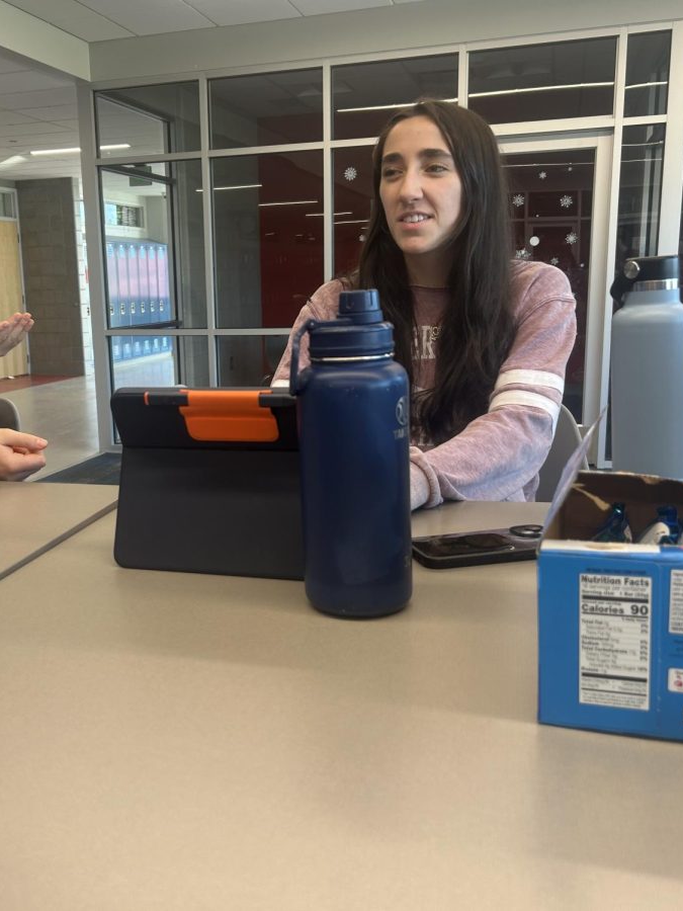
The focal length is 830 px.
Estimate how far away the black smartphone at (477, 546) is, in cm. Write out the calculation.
Edges: (412, 556), (540, 540)
Actual size across the view ~ 13.7 cm
Size in pixels = sqrt((540 - 412)**2 + (556 - 540)**2) = 129 px
Depth = focal length * actual size / size in pixels = 830 * 13.7 / 129 = 88.1 cm
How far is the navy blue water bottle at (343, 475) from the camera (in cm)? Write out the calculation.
Edges: (347, 292), (353, 619)
Actual size across the view ~ 27.0 cm
Size in pixels = sqrt((353 - 347)**2 + (619 - 292)**2) = 327 px
Depth = focal length * actual size / size in pixels = 830 * 27.0 / 327 = 68.5 cm
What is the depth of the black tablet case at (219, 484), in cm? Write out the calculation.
Edges: (118, 484), (300, 484)
Actual size across the view ~ 18.8 cm
Size in pixels = 300 - 118 = 182 px
Depth = focal length * actual size / size in pixels = 830 * 18.8 / 182 = 85.7 cm
